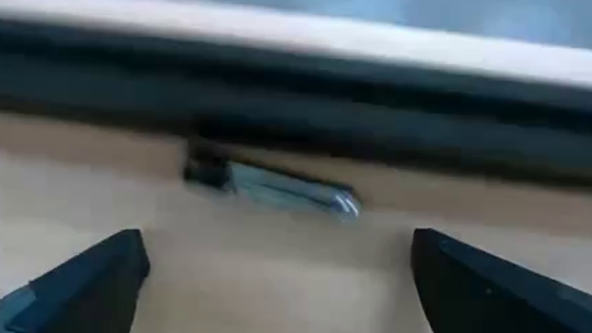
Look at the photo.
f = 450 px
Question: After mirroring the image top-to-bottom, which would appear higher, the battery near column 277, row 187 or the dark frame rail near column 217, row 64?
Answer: The battery.

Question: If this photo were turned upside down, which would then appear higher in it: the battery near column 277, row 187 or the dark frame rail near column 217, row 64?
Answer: The battery.

